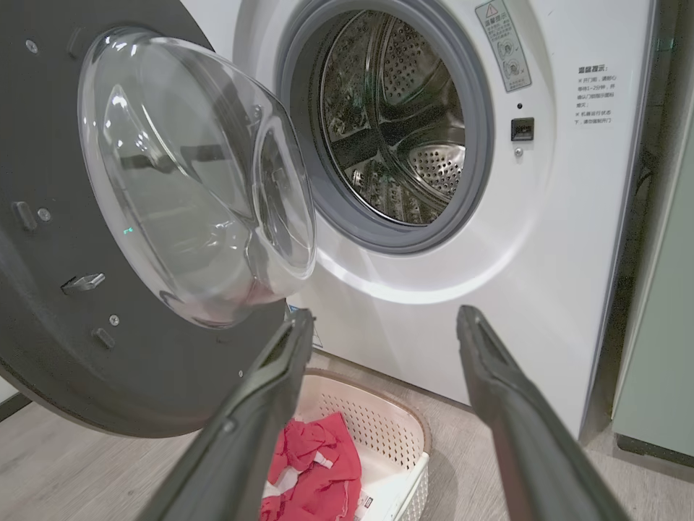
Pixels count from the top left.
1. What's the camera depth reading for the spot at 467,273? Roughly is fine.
The spot at 467,273 is at a depth of 47 cm.
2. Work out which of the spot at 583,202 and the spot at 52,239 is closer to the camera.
For the spot at 583,202 versus the spot at 52,239, closer to the camera is the spot at 52,239.
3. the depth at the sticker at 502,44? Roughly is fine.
The camera is separated from the sticker at 502,44 by 32 cm.
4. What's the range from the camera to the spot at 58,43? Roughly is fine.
The estimated depth of the spot at 58,43 from the camera is 23 cm.
